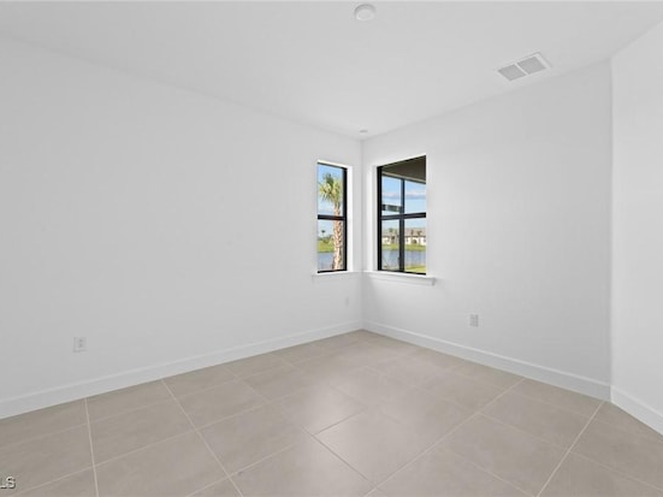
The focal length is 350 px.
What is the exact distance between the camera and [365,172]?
15.7 ft

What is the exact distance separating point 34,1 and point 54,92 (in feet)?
2.13

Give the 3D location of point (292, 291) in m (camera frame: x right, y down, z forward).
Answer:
(-0.45, 0.50, 4.03)

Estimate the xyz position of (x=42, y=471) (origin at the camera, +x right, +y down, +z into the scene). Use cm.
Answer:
(-151, 116, 176)

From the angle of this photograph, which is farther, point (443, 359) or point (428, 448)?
point (443, 359)

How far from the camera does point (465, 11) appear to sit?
2144 mm

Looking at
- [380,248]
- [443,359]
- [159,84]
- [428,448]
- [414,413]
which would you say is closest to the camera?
[428,448]

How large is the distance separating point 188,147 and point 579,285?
3.56 meters

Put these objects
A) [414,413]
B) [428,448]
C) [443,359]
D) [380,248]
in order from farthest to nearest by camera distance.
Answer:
[380,248], [443,359], [414,413], [428,448]

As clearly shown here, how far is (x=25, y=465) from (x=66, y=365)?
0.87 m

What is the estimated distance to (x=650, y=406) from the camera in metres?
2.36

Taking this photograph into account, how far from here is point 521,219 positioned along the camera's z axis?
324cm

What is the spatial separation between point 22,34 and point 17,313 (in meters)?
1.92

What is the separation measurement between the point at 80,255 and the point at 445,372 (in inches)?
128

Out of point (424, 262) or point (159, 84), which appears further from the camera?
point (424, 262)

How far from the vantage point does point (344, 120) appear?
13.2 feet

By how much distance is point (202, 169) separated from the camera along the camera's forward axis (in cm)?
326

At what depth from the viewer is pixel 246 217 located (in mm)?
3592

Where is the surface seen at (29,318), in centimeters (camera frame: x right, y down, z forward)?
(-215, 50, 240)

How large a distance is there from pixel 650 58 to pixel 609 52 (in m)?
0.32

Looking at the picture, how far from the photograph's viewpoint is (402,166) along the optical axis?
4.51 metres

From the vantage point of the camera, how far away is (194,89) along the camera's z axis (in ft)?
10.4

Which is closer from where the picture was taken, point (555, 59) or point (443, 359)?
point (555, 59)
